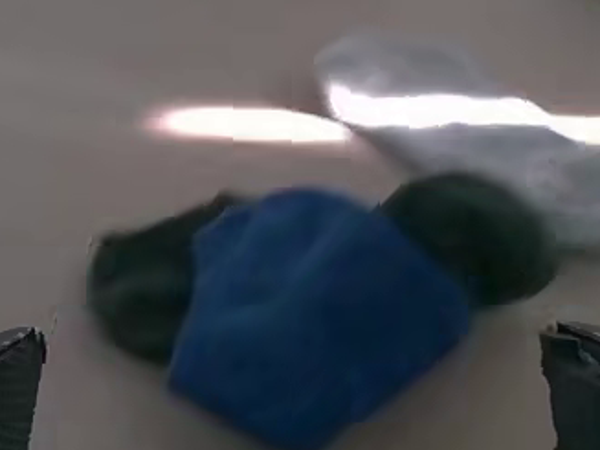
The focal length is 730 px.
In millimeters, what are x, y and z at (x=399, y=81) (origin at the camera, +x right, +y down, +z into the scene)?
(47, -69, 362)

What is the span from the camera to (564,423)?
0.314ft

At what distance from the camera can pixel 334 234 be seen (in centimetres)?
22.9

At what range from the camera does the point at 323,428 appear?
192 mm

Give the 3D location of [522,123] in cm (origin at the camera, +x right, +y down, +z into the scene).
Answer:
(9.7, -4.4, 33.3)

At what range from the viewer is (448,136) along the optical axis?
12.95 inches

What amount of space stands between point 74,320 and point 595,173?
0.692 feet

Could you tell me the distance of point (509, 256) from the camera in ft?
0.774

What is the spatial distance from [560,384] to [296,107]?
25.6 centimetres

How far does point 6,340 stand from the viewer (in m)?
0.091

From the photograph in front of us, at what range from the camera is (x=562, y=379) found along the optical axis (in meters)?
0.097

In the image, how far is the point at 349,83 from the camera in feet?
1.172

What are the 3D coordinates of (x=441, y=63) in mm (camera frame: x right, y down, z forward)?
(68, -78, 368)

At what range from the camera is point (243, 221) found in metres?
0.238
